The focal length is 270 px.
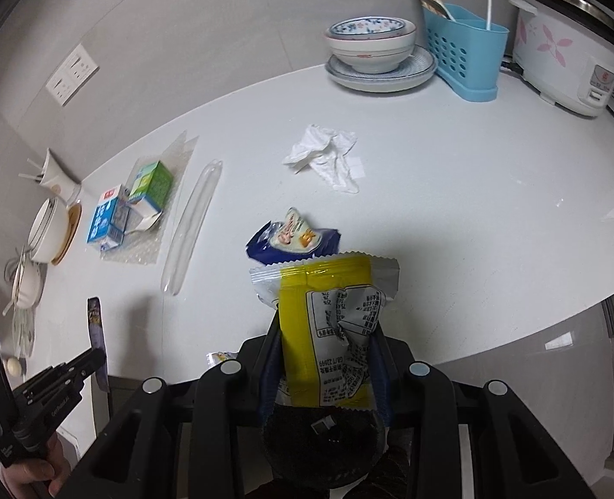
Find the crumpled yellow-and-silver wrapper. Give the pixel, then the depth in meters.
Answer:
[334,317], 0.102 meters

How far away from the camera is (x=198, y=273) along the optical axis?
308 millimetres

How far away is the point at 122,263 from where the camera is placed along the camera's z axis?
0.367 metres

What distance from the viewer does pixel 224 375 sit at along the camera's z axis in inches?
2.84

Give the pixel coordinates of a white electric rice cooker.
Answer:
[566, 54]

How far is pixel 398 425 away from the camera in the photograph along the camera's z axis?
60 mm

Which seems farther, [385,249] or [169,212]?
[169,212]

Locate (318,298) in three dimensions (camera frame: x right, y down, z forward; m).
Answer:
(0.005, 0.019, 0.105)

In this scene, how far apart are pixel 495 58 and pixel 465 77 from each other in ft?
0.210

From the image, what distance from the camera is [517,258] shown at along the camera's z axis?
210 mm

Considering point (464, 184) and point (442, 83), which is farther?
point (442, 83)

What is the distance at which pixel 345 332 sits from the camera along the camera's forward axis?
0.328 feet

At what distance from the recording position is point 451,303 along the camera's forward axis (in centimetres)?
21.6

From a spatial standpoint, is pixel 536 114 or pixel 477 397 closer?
pixel 477 397

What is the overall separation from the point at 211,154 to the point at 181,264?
0.197 metres

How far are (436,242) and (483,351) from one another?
11.8cm

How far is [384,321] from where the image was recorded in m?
0.228

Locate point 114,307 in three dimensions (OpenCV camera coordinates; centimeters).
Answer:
(-30.9, 8.9, 33.5)

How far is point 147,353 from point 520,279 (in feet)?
1.450
